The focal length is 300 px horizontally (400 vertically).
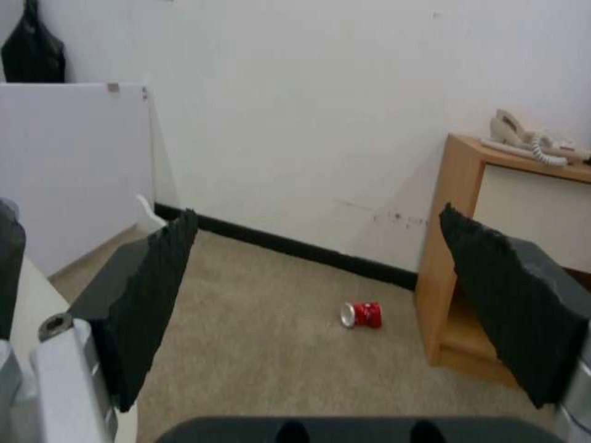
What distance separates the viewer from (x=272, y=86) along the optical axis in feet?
3.413

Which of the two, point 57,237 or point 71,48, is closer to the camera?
point 57,237

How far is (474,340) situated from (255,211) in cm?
78.6

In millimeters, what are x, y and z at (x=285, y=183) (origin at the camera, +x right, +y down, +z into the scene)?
(-40, -104, 1113)

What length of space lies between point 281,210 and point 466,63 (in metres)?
0.697

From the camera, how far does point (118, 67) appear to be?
3.807 ft

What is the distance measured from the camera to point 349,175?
1051mm

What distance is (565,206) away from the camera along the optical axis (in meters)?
0.638

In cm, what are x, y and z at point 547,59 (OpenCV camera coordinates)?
(70.5, -33.9, 83.6)

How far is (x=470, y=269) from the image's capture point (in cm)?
10.5

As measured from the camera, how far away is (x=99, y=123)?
37.26 inches

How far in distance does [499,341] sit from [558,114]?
1.069 metres

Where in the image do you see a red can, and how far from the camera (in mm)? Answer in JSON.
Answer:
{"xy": [362, 315], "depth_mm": 886}

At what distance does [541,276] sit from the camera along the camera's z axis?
80mm

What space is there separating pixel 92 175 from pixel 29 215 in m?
0.203

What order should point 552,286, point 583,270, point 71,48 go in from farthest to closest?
point 71,48 > point 583,270 > point 552,286

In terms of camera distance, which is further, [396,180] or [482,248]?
[396,180]

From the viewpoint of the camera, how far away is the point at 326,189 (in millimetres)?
1082
